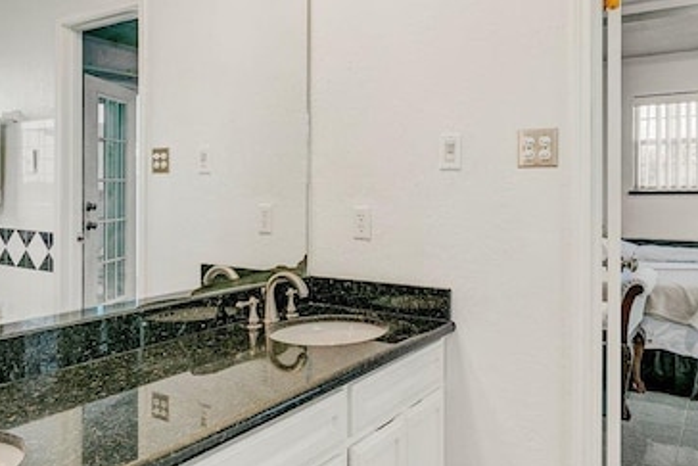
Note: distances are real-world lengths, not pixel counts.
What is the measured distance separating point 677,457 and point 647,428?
382 mm

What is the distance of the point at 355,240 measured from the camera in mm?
2369

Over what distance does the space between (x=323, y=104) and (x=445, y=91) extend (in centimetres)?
50

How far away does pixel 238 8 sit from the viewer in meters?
2.31

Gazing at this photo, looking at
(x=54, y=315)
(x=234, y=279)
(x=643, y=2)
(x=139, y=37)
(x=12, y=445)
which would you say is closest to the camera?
(x=12, y=445)

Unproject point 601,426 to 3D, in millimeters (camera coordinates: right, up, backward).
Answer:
(743, -569, -2019)

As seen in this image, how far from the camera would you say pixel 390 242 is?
2.29 metres

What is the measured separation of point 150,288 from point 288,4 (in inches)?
47.5

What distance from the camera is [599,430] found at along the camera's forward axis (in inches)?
78.9

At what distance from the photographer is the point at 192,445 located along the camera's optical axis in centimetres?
117

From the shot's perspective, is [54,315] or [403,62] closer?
[54,315]

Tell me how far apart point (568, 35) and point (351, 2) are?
79 centimetres

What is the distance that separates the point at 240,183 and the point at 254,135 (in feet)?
0.63

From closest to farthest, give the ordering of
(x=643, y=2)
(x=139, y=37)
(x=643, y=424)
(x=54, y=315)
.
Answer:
(x=54, y=315) → (x=139, y=37) → (x=643, y=424) → (x=643, y=2)

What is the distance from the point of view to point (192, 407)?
1.34 meters

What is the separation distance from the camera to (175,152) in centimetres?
211

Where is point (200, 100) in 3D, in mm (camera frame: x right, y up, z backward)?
(-530, 471, -2199)

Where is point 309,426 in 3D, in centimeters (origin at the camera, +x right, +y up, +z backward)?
(-10, -45, -154)

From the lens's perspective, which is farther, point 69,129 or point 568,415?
point 568,415

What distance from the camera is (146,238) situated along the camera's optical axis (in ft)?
6.48

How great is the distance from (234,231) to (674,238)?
18.7ft

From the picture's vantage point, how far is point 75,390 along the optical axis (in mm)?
1418

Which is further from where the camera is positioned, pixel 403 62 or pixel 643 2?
pixel 643 2
